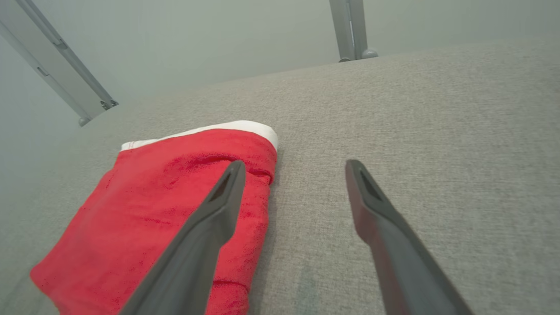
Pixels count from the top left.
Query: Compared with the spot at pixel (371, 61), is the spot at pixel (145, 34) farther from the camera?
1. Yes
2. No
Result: 1
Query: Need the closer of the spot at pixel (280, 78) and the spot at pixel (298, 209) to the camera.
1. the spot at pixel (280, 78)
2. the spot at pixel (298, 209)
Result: 2
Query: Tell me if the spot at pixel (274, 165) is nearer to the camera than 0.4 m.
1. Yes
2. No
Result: 1
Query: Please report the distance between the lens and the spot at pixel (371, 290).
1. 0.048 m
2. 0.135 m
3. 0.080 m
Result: 2
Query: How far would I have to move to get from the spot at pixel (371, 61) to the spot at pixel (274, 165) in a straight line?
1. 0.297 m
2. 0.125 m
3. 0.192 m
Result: 3
